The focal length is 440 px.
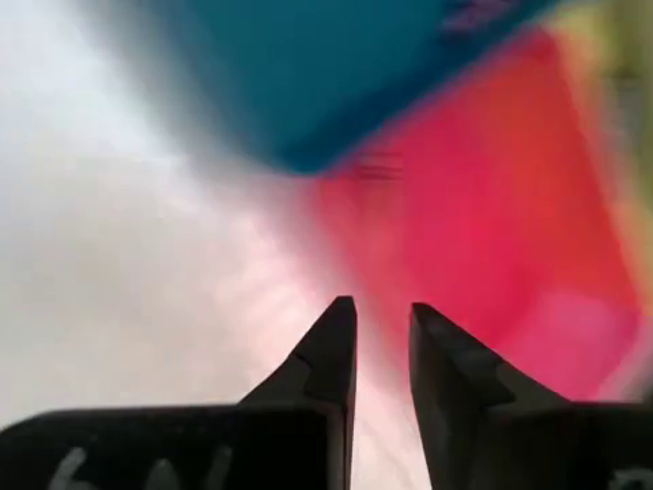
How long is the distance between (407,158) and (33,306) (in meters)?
0.17

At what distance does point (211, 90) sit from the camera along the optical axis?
18.3 cm

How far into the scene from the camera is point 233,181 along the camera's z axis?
189 millimetres

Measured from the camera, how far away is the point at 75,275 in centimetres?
16.6

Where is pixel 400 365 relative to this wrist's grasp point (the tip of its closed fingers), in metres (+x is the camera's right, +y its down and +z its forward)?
(0.026, 0.046, 0.127)

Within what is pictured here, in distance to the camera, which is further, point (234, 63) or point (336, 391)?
point (234, 63)

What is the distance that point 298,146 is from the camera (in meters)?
0.20

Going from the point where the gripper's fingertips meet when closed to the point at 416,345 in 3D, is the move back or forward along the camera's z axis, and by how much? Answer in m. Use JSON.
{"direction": "back", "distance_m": 0.022}

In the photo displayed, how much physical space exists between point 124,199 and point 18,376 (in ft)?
0.24

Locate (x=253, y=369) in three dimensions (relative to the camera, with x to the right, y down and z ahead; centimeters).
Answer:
(-3.3, 5.6, 20.0)

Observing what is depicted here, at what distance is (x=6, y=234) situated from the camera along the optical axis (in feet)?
0.51

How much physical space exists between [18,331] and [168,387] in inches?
2.28

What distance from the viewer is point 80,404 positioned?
16.9cm

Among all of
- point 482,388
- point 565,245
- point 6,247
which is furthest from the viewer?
point 565,245

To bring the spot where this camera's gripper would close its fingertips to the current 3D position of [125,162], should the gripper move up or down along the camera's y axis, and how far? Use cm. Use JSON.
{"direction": "up", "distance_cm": 5.1}

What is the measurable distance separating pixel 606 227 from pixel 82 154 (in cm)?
28.1

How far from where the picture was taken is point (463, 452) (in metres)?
0.07

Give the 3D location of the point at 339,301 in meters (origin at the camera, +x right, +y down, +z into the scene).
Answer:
(0.003, 0.013, 0.104)

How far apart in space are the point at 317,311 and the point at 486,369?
0.15 metres

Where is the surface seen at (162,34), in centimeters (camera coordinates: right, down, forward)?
(-6.4, -8.2, 17.3)

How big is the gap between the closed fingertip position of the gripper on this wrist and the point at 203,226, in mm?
104

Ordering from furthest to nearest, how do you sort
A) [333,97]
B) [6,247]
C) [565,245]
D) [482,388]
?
[565,245], [333,97], [6,247], [482,388]

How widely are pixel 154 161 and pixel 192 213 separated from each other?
25 mm

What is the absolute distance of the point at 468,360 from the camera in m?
0.07

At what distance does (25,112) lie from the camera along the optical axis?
0.511ft

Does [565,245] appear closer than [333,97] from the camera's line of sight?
No
